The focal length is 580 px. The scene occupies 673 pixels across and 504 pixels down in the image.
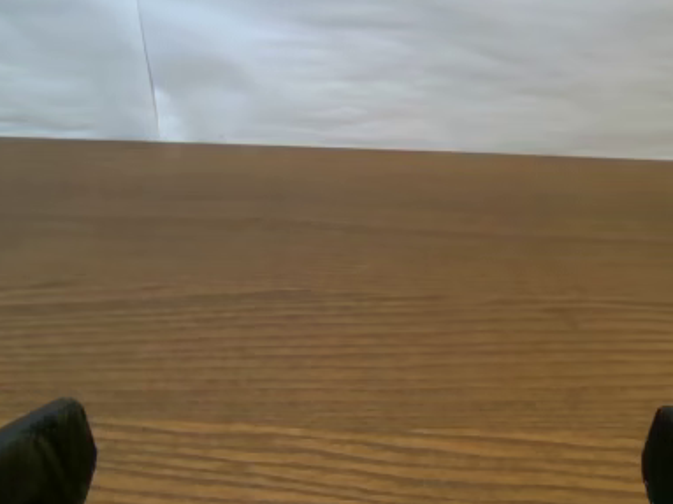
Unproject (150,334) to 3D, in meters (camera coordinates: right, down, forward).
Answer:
(-0.120, 0.054, 0.378)

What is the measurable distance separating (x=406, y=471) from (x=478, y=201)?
0.310m

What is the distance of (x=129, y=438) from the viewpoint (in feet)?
1.008

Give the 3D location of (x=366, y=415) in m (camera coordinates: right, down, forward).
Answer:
(0.017, 0.091, 0.319)

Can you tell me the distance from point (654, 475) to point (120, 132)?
64.9cm

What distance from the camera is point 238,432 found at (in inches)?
12.21

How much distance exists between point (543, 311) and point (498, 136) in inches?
11.18

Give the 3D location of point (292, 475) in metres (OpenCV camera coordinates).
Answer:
(-0.022, 0.112, 0.287)

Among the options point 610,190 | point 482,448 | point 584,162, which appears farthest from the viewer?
point 584,162

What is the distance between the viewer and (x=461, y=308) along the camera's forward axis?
1.309 ft

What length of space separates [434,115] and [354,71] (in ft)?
0.320

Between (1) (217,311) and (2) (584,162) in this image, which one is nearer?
(1) (217,311)

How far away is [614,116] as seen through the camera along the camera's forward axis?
1.974 feet

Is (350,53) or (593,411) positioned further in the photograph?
(350,53)

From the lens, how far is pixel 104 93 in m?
0.625

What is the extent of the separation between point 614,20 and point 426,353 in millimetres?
409

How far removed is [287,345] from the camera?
0.368m

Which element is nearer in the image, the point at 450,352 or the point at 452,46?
the point at 450,352

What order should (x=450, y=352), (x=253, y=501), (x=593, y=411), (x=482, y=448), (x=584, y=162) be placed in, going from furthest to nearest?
(x=584, y=162) > (x=450, y=352) > (x=593, y=411) > (x=482, y=448) > (x=253, y=501)

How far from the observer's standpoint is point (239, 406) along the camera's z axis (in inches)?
12.82

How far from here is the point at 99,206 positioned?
525 mm

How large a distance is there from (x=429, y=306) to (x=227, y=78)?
1.145 ft

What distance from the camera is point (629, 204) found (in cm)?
53.1
